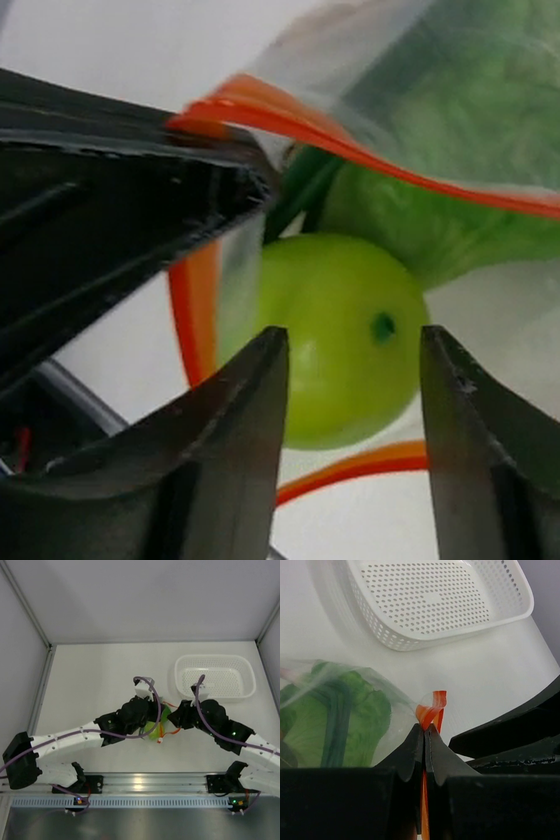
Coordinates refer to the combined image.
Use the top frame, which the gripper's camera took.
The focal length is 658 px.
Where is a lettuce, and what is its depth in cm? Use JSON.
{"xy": [487, 128], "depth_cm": 18.8}
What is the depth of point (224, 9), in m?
0.447
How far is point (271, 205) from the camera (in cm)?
13.6
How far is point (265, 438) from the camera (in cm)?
10.9
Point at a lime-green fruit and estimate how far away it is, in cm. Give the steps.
Pixel: (336, 371)
Opposite edges: (322, 233), (371, 436)
Apparent size = sqrt((371 - 322)^2 + (436 - 233)^2) = 209 px
True size: about 6.6 cm
Distance = focal length * true size / apparent size = 658 * 6.6 / 209 = 20.8 cm
